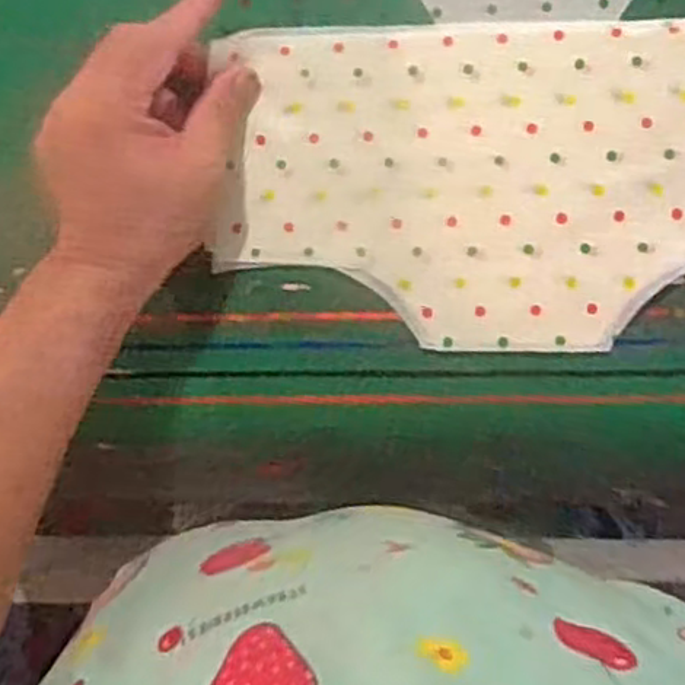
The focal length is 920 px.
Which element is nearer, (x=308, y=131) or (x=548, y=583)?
(x=548, y=583)

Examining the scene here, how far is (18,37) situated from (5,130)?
54mm

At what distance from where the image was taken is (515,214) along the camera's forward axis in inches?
18.73

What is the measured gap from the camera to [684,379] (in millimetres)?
488

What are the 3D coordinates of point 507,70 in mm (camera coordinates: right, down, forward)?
(86, -142, 461)

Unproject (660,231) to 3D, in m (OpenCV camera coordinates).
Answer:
(0.165, -0.058, 0.466)

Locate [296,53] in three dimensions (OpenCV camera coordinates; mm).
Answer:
(-25, -156, 480)

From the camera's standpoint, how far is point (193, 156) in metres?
0.45

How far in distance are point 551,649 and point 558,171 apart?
236 millimetres

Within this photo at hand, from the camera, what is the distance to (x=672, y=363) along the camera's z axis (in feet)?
1.59

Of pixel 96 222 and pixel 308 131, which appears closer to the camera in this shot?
pixel 96 222

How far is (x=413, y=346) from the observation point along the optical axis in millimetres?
502

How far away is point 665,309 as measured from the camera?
47.7cm

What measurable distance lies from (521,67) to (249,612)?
28.6 cm

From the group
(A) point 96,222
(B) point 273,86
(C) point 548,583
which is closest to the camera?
(C) point 548,583

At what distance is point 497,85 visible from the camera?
1.522ft

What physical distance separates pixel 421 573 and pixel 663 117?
0.26 m

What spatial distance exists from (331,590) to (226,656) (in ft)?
0.14

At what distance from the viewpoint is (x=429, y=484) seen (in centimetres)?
54.7

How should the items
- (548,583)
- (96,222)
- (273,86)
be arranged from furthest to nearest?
1. (273,86)
2. (96,222)
3. (548,583)

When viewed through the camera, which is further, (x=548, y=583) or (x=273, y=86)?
(x=273, y=86)

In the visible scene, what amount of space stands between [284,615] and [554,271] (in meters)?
0.22

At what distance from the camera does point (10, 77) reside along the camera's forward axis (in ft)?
1.70
